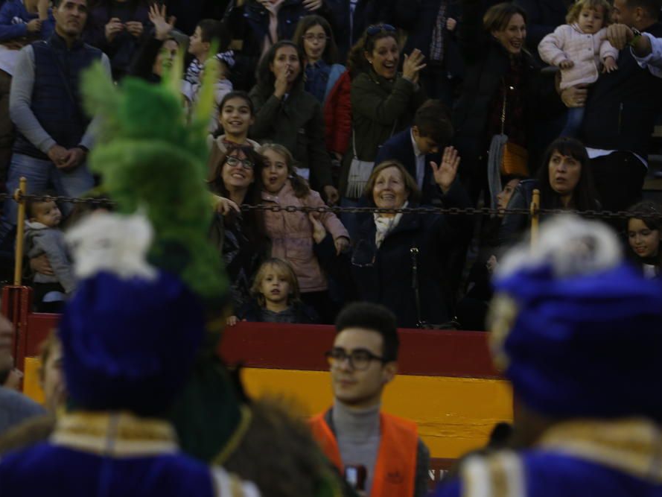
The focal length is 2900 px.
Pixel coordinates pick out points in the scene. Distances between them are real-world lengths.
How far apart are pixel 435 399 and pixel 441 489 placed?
1106 cm

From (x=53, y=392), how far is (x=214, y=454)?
2740 mm

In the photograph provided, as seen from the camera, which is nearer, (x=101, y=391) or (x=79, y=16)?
(x=101, y=391)

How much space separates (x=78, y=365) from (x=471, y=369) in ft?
35.1

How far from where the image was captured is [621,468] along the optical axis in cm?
539

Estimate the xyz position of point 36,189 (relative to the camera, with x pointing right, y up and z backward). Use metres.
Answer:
(-1.95, 0.39, -19.22)

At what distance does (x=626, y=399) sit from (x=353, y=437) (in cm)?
600

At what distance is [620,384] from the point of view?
539 centimetres

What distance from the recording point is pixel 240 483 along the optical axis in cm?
611

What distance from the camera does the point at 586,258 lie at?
5.57 meters

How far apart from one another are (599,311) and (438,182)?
12.1 m

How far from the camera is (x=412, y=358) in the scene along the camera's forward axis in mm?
16546

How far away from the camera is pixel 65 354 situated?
6.09 metres

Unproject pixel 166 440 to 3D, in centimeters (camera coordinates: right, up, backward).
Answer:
(-34, -40, -600)

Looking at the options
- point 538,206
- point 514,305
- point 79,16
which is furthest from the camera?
point 79,16

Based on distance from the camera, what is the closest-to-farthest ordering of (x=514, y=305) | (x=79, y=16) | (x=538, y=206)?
1. (x=514, y=305)
2. (x=538, y=206)
3. (x=79, y=16)

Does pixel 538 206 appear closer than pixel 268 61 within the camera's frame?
Yes

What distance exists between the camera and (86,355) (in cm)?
590

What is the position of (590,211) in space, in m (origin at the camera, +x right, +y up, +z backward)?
(1.45, 0.21, -16.11)

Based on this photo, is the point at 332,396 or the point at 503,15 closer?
the point at 332,396

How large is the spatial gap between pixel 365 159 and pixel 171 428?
541 inches

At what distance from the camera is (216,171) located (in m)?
17.5

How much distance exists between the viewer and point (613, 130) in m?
19.3
